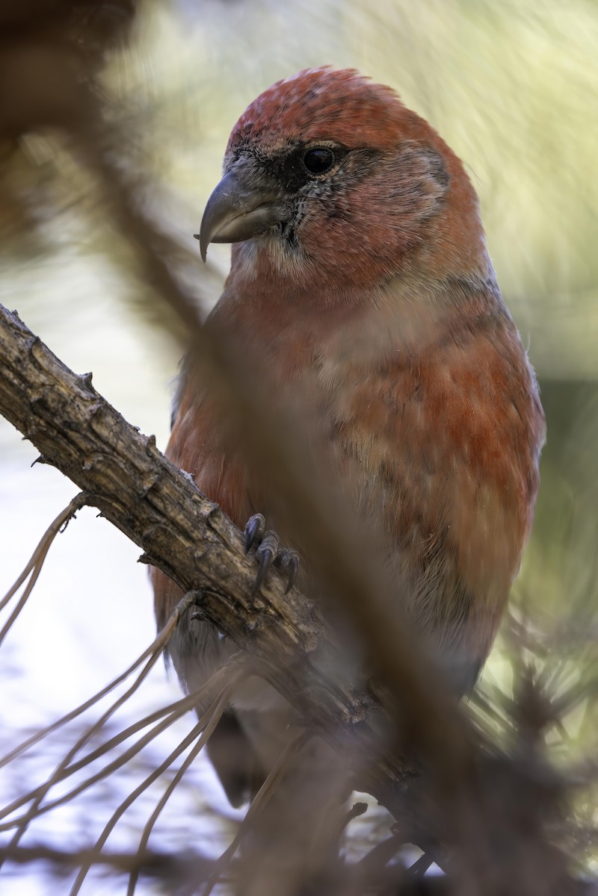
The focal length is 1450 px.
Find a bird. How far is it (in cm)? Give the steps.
Location: (368, 367)
Opposite edges: (250, 792), (341, 72)
Size in the image = √((341 − 250)² + (792 − 72)²) = 726 px
Real size ≈ 13.2 cm
Depth = focal length × real size / size in the image = 1450 × 13.2 / 726 = 26.4 cm
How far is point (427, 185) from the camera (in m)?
0.282
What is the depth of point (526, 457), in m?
0.265
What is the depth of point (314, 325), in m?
0.258
